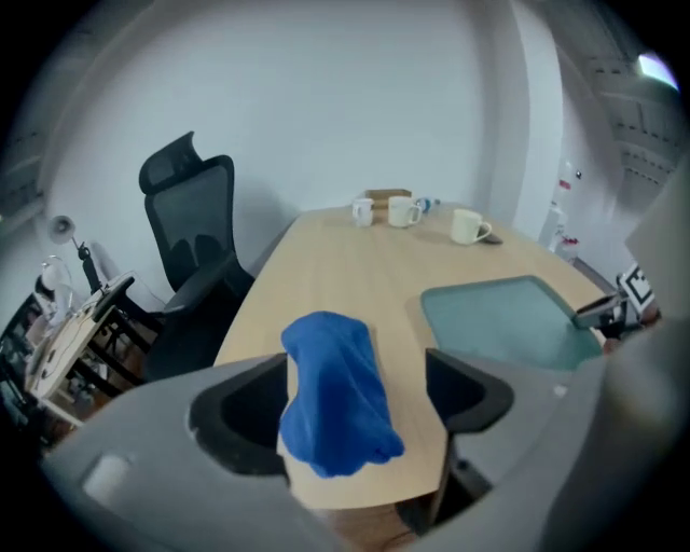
Give me the range from the camera to the cloth near (334, 387). I need it in cm. Just the number. Answer: 11.3
Can you tell if pixel (281, 183) is closer to the camera than pixel (348, 293)? Answer: No
How far back from the lens is pixel (253, 345) (cm)? Just the number. Answer: 21.4
What's the depth of pixel (329, 125) in this frame (cm)? Just the number. Answer: 64.3
camera distance: pixel (398, 374) less than pixel (263, 299)? Answer: Yes
